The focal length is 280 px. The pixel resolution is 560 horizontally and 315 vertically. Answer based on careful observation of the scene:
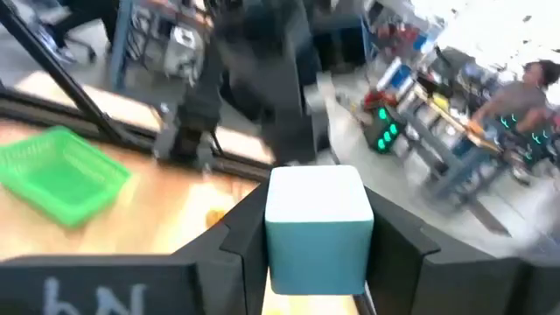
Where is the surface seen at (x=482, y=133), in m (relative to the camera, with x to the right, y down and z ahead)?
(2.066, -0.216, 2.829)

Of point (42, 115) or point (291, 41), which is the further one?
point (42, 115)

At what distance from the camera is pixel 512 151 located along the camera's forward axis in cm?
293.3

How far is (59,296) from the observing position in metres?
0.034

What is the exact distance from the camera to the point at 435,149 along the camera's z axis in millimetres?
3320

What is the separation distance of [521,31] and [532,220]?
258.5 centimetres

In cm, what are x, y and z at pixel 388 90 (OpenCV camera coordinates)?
(181.7, -106.1, 463.9)

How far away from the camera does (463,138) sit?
2867 mm

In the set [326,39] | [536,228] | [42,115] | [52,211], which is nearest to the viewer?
[326,39]

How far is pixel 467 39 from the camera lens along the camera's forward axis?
4.181 meters

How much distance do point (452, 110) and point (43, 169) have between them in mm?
3838

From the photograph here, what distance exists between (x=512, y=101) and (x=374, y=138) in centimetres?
150.9

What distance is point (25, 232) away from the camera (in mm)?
374

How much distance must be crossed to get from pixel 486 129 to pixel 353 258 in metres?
3.623

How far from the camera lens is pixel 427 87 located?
147.53 inches

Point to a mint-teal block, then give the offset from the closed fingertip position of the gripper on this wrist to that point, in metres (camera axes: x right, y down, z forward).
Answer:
(317, 227), offset (0.000, 0.002, -0.030)

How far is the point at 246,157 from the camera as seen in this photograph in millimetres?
698

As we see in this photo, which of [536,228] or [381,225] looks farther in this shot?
[536,228]
